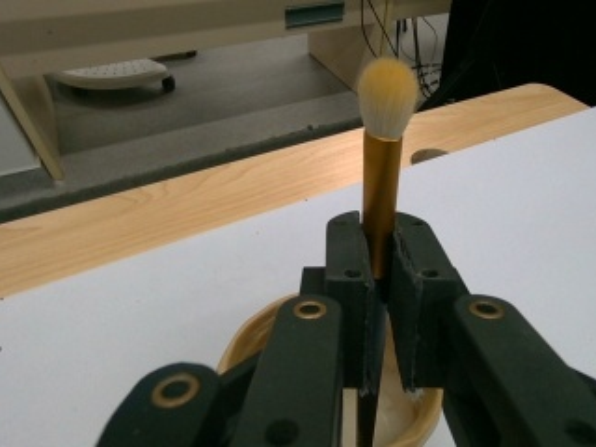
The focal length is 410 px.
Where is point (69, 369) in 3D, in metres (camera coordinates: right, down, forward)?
(-0.120, 0.077, 0.224)

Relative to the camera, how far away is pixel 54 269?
298 millimetres

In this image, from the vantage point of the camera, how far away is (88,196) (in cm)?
128.9

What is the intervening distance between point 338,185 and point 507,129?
21.2 centimetres

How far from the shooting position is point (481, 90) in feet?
4.437

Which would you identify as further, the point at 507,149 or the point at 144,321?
the point at 507,149

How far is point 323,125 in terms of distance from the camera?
5.063 ft

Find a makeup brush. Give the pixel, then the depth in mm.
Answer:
[382, 187], 93 mm

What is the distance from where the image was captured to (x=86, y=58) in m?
1.182

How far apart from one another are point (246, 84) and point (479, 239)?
165.4cm

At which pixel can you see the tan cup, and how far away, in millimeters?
(250, 339), 148 millimeters

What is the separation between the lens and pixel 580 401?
0.048 metres

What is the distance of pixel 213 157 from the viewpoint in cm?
141.0

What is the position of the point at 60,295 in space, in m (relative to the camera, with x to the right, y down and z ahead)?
(-0.143, 0.044, 0.258)

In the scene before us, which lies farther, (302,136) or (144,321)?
(302,136)

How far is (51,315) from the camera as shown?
0.248m

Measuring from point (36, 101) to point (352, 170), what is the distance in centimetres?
140.4

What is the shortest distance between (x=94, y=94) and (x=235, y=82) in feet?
1.879

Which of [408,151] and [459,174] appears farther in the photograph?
[408,151]
